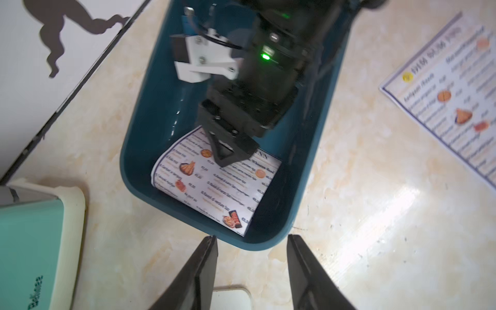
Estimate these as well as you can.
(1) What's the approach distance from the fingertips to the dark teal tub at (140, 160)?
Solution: About 6.2 in.
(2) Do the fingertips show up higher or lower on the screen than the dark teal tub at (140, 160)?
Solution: Lower.
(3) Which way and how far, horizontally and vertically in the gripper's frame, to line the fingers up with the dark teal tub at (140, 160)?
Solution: 6.3 in to the left, 1.5 in down.
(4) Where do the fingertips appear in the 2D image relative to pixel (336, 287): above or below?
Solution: Above.
